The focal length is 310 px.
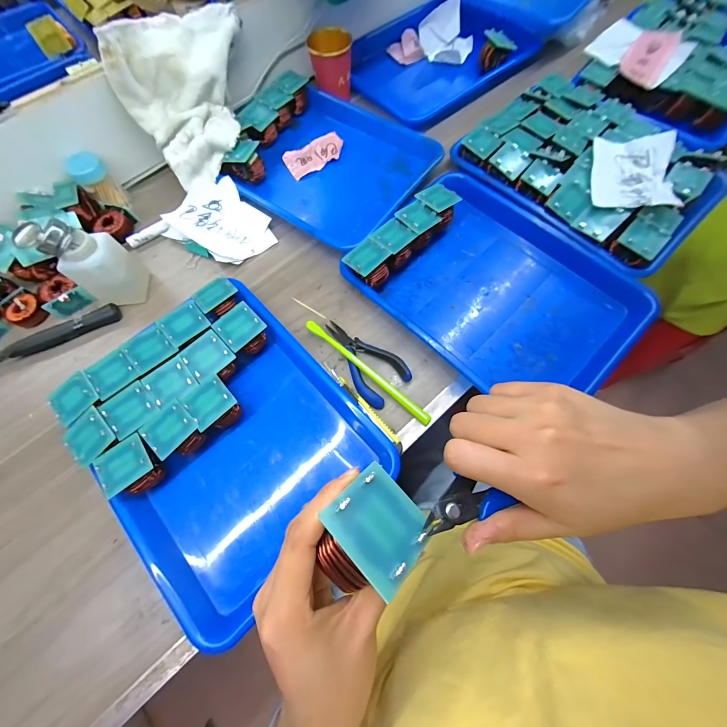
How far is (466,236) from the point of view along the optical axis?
460 mm

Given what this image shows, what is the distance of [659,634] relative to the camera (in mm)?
185

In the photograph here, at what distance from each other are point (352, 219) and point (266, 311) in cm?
20.2

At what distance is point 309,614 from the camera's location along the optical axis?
14.4cm

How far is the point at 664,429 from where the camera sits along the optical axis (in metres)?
0.163

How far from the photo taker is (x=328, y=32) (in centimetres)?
50.8

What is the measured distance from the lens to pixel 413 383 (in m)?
0.383

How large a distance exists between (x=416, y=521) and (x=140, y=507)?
31.6 centimetres

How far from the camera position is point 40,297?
42.2cm

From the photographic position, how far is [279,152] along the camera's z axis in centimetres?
53.8

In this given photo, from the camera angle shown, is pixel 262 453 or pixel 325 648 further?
pixel 262 453

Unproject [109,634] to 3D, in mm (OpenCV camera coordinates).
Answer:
(-246, 263, 305)

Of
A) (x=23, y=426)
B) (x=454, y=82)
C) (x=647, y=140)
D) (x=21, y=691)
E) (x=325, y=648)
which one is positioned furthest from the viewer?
(x=454, y=82)

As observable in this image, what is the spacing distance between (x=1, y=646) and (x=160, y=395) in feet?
0.915

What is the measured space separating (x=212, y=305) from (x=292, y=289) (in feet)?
0.357

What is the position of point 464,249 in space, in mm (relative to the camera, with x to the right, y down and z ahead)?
(145, -163, 451)

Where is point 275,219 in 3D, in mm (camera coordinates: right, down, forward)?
(-132, -217, 476)

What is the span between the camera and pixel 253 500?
33.9cm

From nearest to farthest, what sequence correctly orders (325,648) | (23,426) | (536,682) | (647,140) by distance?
(325,648)
(536,682)
(23,426)
(647,140)

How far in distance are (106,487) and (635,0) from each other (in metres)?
1.284

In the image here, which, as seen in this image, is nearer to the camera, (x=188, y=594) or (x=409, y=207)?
(x=188, y=594)

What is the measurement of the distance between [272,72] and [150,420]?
593 millimetres

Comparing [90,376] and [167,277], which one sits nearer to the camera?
[90,376]
